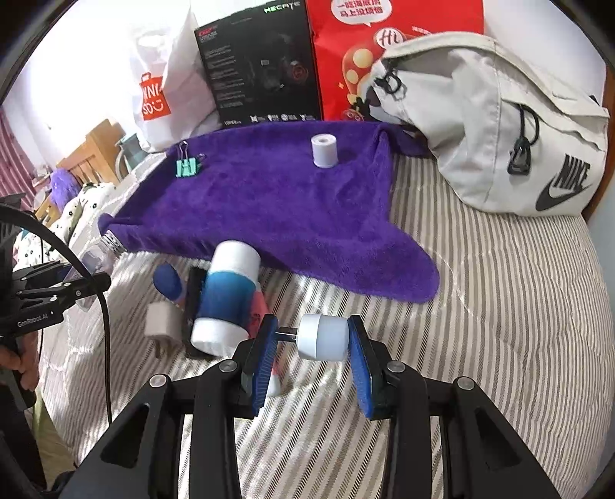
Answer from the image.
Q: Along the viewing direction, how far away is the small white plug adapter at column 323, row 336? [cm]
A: 10.4 cm
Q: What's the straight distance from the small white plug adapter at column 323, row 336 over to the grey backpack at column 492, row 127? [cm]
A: 20.8 cm
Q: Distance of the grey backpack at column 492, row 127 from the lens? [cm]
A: 13.1 cm
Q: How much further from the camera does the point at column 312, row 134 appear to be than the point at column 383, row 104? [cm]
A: 6.6 cm
